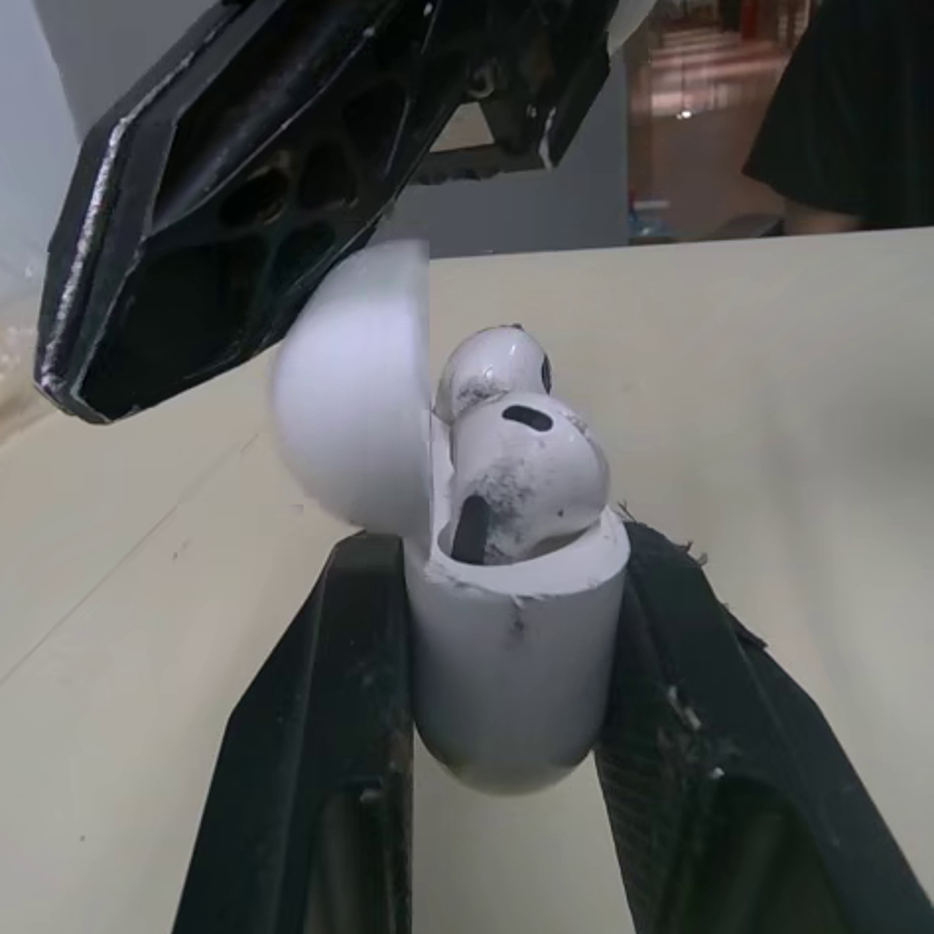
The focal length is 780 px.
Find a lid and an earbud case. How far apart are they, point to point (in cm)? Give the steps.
Lid: at (353, 363), depth: about 6.8 cm
Earbud case: at (511, 639), depth: about 6.5 cm
Gap in the image plane: about 2.7 cm
Depth gap = 6.8 - 6.5 = 0.3 cm
Total distance = sqrt(gap in the image plane^2 + depth gap^2) = sqrt(2.7^2 + 0.3^2) = 2.7 cm
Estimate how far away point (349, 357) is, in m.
0.068
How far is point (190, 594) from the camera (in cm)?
28.6
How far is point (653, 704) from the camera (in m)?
0.063
